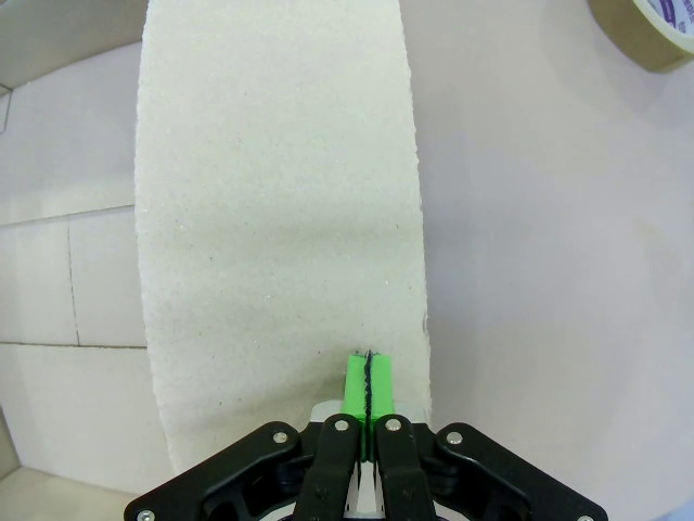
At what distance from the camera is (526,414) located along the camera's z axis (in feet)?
0.777

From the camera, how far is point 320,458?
0.278ft

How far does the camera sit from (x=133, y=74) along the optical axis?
22.4cm

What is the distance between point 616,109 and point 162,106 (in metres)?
0.289

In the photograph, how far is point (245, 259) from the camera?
130 mm

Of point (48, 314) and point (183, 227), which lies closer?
point (183, 227)

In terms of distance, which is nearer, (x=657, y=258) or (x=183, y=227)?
(x=183, y=227)

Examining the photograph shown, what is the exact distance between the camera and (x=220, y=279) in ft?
0.426

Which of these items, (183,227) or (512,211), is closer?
(183,227)

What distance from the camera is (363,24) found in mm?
125

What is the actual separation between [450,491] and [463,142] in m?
0.198

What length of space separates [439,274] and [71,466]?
33.4 centimetres

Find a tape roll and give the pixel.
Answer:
(651,26)

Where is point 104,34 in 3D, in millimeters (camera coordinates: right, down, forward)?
(-170, -165, 199)

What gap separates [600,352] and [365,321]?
202 millimetres

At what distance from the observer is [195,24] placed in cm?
12.0

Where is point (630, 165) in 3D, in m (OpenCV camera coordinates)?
(0.205, -0.077, 0.226)

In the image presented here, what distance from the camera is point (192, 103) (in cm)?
12.3
